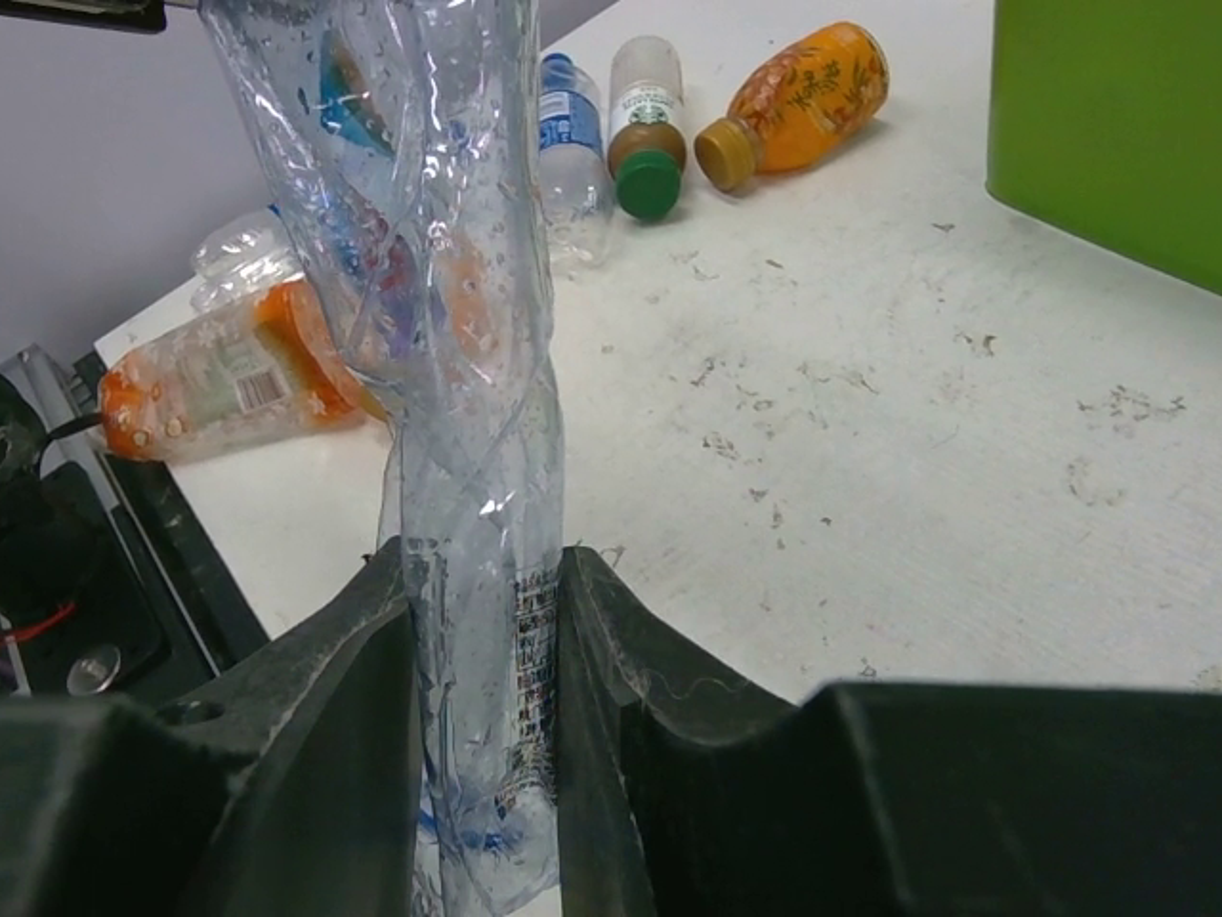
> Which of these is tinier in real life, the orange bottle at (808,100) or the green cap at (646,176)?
the green cap
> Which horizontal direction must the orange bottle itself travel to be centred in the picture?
left
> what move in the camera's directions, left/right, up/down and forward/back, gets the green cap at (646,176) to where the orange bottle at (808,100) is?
0.098 m right; 0.044 m up; 0.010 m back
